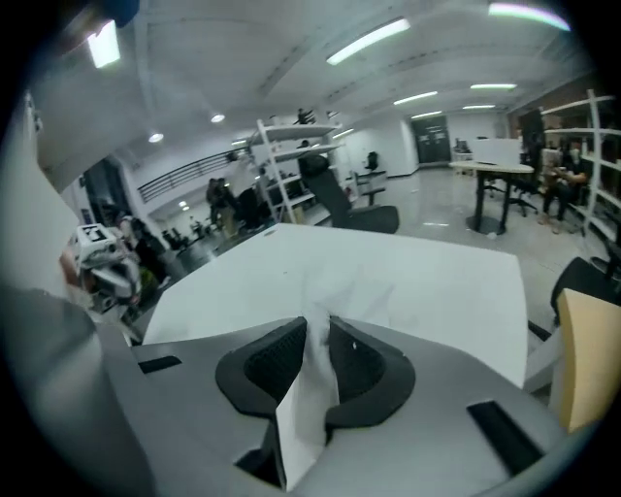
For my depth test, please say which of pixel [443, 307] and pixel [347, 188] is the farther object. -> Pixel [347, 188]
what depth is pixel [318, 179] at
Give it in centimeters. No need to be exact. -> 119 centimetres
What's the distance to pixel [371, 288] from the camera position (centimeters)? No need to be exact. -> 19 centimetres
